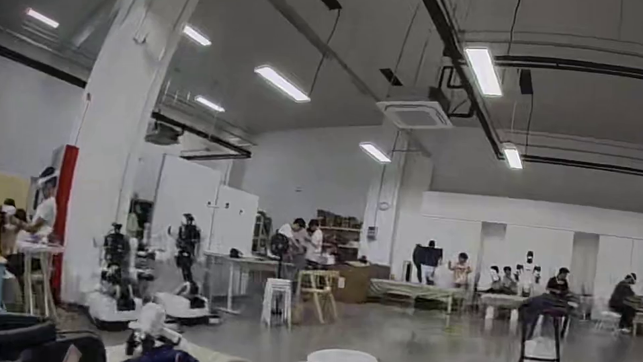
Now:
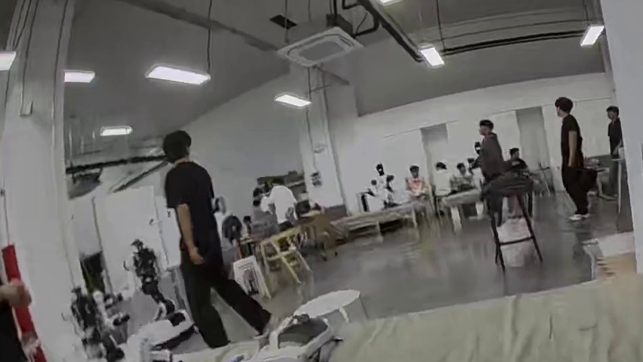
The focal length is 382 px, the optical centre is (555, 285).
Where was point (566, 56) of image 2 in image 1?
[635, 192]
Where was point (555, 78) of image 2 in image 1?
[619, 211]
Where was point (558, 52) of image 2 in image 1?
[628, 187]
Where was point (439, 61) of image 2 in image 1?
[517, 164]
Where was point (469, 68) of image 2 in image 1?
[543, 180]
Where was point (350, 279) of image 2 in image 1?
[371, 340]
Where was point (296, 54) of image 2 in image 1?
[392, 112]
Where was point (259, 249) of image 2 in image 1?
[296, 277]
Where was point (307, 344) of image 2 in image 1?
out of view
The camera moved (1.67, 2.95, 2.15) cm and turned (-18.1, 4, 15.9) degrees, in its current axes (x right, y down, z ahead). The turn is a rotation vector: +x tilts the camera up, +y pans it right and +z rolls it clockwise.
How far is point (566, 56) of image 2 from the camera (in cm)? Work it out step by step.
Same point in image 1: (635, 192)
Lens distortion: too large to triangulate
Estimated depth: about 713.8 cm
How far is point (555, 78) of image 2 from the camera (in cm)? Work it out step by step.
Same point in image 1: (619, 211)
Lens distortion: too large to triangulate
Estimated depth: about 724.0 cm
